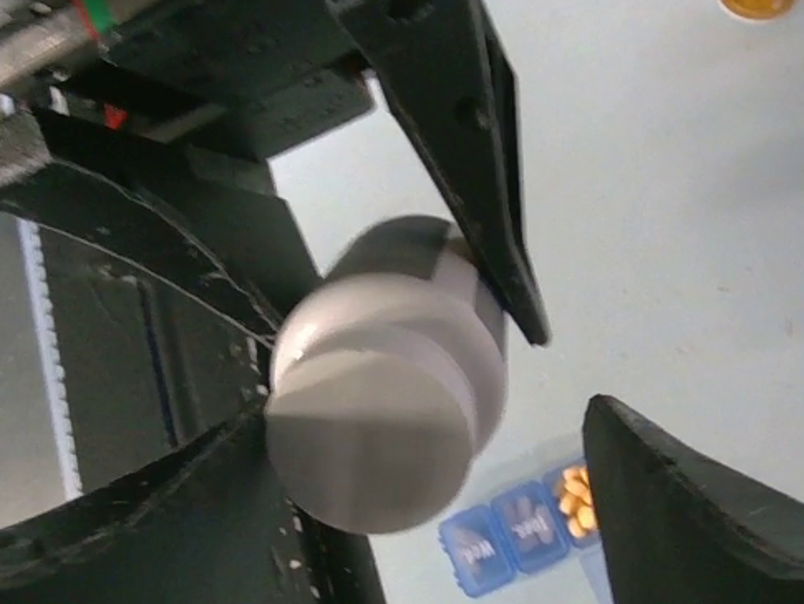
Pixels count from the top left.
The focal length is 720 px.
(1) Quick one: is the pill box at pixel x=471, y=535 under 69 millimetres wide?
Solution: Yes.
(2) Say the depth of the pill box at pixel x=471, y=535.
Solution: 35.2 centimetres.
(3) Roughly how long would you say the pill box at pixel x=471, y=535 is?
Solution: 4.0 centimetres.
